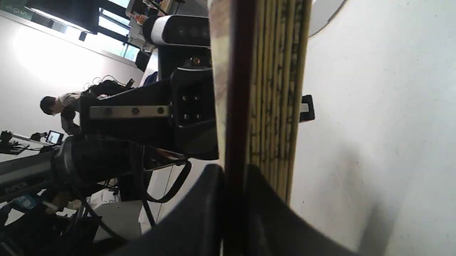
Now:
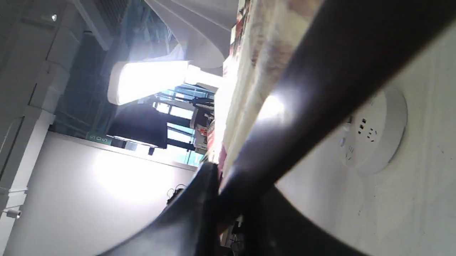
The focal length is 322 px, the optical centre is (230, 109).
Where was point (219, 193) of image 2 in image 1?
on the gripper
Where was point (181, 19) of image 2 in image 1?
out of view
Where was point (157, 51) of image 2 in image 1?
out of view
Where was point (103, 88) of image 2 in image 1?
out of view
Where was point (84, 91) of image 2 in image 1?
out of view
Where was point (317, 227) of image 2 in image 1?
on the gripper
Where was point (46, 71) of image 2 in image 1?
out of view
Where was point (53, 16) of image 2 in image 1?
out of view
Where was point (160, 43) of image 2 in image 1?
out of view
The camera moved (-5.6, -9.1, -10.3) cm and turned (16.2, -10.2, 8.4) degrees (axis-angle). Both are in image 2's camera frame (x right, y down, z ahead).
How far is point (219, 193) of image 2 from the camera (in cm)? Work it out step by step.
In image 1: it moves with the camera, so can't triangulate
Depth by eye ≈ 9.6 cm
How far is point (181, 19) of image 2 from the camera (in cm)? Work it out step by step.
In image 1: out of view, so can't triangulate
Depth by eye ≈ 217.4 cm
